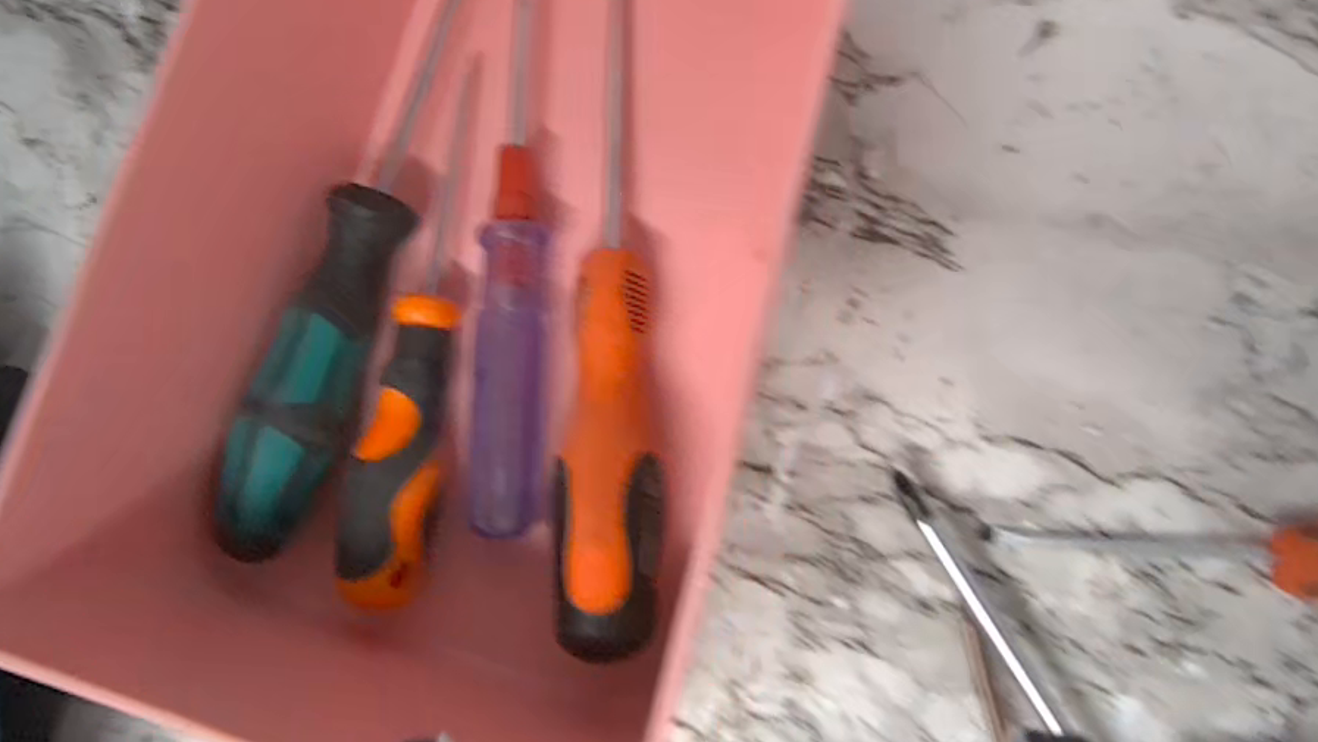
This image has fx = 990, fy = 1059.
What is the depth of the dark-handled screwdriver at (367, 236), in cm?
27.0
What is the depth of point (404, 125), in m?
0.304
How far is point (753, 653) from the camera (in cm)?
26.7
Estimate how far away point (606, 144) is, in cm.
29.7
